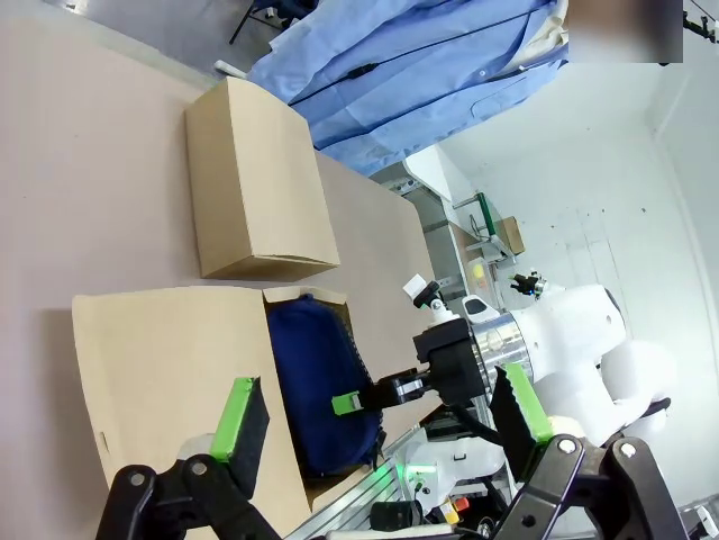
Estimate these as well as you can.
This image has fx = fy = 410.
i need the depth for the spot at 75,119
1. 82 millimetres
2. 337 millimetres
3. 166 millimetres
2.
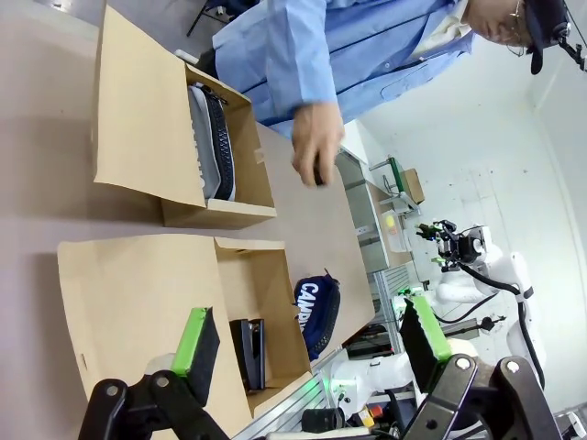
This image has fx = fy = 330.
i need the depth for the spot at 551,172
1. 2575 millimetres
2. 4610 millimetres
1.
